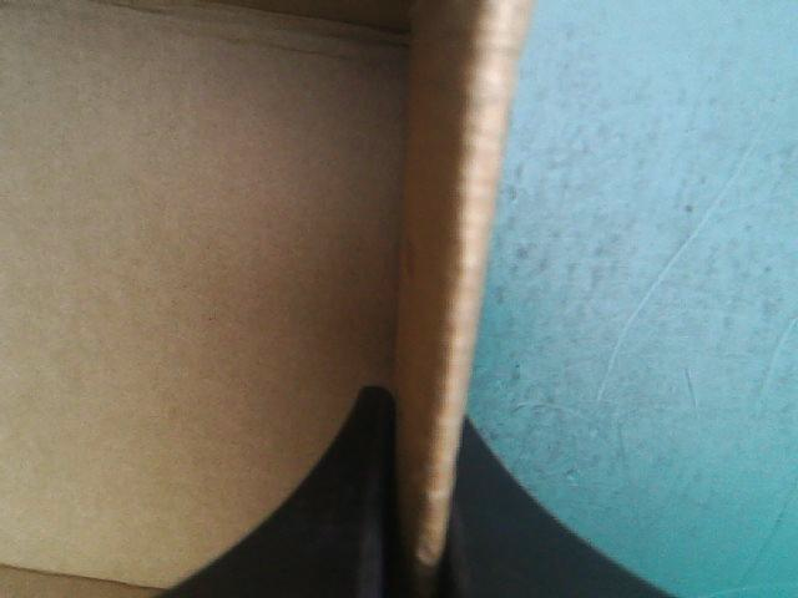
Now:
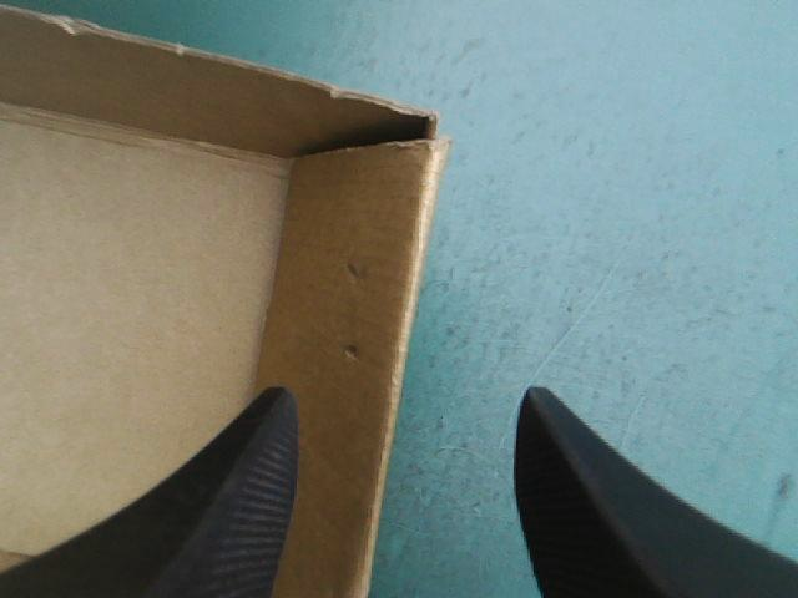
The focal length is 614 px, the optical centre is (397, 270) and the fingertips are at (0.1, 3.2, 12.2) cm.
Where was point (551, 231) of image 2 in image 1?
[660, 100]
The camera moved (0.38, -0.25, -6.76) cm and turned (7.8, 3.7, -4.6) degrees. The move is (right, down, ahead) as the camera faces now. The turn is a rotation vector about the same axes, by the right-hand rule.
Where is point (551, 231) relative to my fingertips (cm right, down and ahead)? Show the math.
In image 1: (660, 100)
Lens distortion: small
With the camera's turn undone = (660, 100) rotated by (-7.8, -3.7, 4.6) degrees = (617, 209)
Parallax in x = 617 - 551 = 66 px
Pixels from centre = 617 - 397 = 220 px
Depth = (focal length * move right - pixels from centre * move ahead) / parallax = (614 * 0.38 - 220 * (-6.76)) / 66 = (233.32 - (-1487.2)) / 66 = 1720.52 / 66 = 26.1 cm
Right of the camera = (x - centre x) * depth / focal length = (551 - 397) * 26.1 / 614 = 6.5 cm
Down from the camera = (y - centre y) * depth / focal length = (231 - 270) * 26.1 / 614 = -1.7 cm
From the fingertips = (right, down, depth) - fingertips = (6.5, -1.7, 26.1) - (0.1, 3.2, 12.2) = (6.4, -4.9, 13.9) cm
Between the fingers? no
